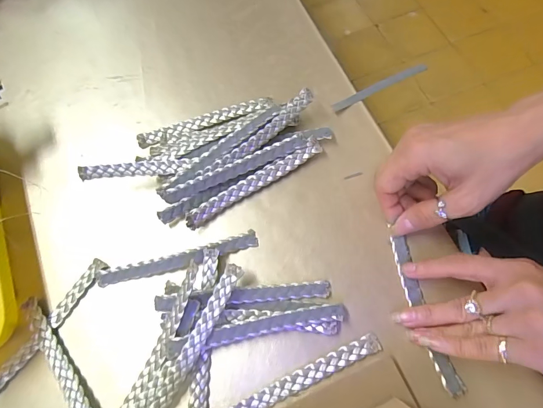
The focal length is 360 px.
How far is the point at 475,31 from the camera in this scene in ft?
4.310

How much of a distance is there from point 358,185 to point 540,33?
1418 millimetres

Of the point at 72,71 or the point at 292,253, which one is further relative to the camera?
the point at 72,71

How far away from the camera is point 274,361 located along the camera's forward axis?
0.898ft

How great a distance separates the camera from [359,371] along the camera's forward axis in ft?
0.863

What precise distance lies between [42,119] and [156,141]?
0.131 m

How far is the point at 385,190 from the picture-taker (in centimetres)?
28.3

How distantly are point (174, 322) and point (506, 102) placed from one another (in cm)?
126.6

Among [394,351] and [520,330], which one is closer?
[520,330]

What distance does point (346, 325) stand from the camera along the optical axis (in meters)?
0.281

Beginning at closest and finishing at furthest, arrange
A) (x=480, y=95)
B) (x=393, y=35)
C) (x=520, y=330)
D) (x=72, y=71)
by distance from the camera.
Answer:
(x=520, y=330), (x=72, y=71), (x=480, y=95), (x=393, y=35)

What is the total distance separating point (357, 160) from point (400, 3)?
133.9 centimetres

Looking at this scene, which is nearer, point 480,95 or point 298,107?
point 298,107

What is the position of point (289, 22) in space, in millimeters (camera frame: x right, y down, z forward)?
(20, -199, 397)

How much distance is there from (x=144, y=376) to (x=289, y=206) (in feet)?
0.577

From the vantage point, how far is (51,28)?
0.421 m

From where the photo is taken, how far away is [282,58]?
384 millimetres

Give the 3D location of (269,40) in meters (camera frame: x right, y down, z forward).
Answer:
(-0.002, -0.178, 0.393)

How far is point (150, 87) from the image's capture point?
0.379m

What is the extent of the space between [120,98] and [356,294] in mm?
304

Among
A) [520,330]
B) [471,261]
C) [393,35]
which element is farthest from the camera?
[393,35]

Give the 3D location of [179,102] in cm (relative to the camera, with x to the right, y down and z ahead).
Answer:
(-9.4, -10.3, 36.8)

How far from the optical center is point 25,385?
10.93 inches
